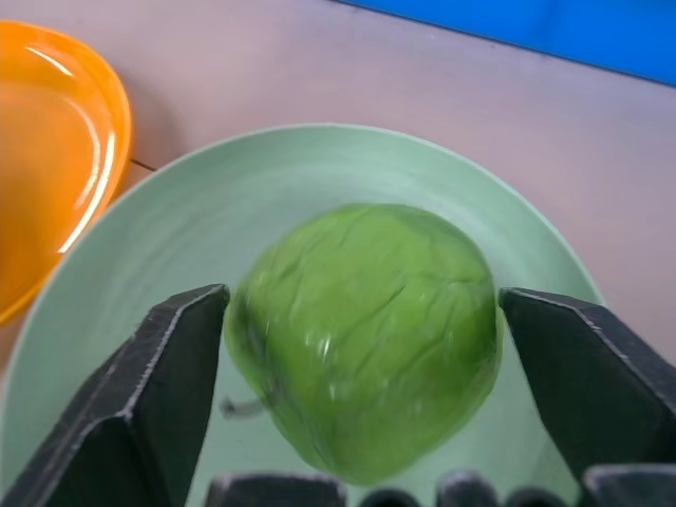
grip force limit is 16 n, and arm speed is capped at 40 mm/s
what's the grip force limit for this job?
16 n
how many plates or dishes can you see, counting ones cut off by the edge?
two plates
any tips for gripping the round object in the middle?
squeeze gently from both sides
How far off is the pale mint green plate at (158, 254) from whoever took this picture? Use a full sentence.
From where the picture was taken, the pale mint green plate at (158, 254) is about 6.4 in away.
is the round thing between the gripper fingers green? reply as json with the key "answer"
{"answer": "yes"}
